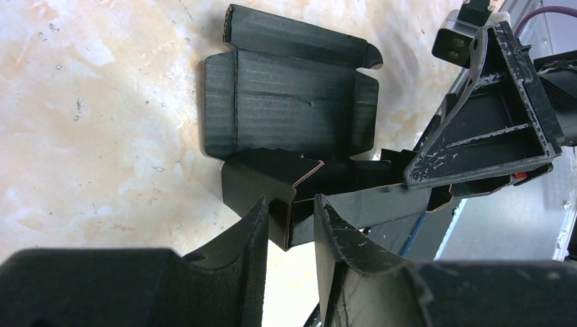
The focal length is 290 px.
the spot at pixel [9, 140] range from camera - 5.5 in
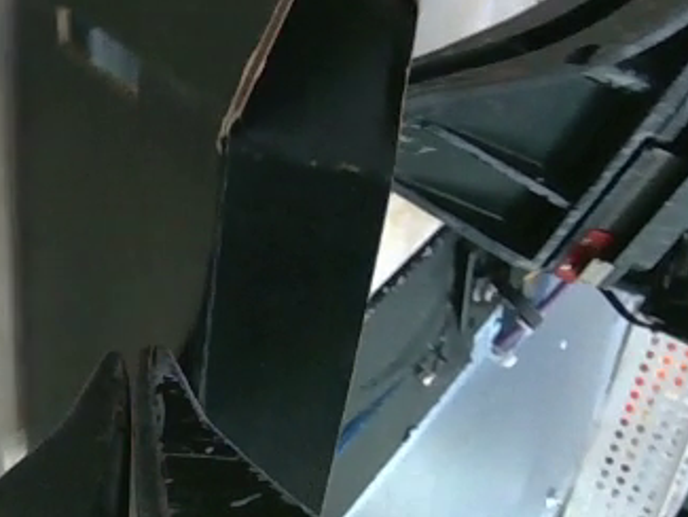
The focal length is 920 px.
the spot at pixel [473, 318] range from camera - 20.1 in
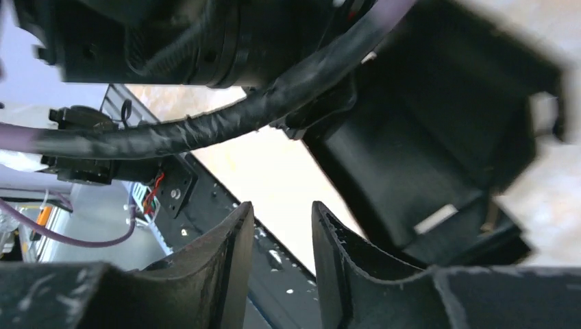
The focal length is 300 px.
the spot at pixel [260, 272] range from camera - 11.7 in
